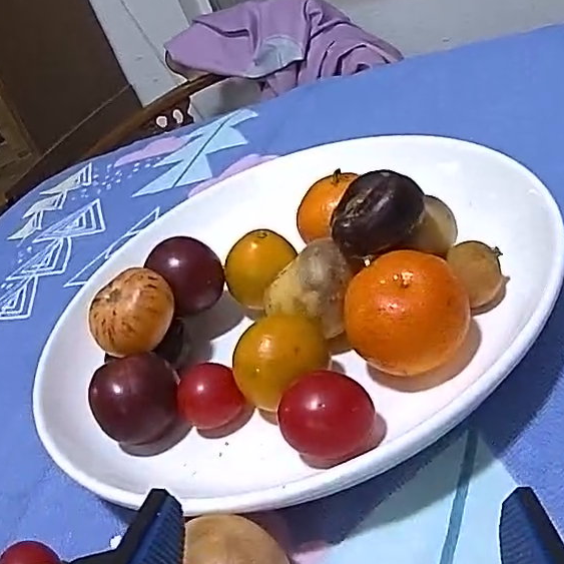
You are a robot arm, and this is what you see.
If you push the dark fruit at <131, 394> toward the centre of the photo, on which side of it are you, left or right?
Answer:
left
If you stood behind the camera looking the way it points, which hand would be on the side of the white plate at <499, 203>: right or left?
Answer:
right
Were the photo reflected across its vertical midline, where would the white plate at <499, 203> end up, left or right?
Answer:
left
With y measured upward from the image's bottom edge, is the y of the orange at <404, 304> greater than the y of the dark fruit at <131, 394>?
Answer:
yes
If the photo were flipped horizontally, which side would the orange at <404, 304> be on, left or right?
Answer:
left
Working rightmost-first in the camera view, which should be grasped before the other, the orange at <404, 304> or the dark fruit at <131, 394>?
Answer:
the orange
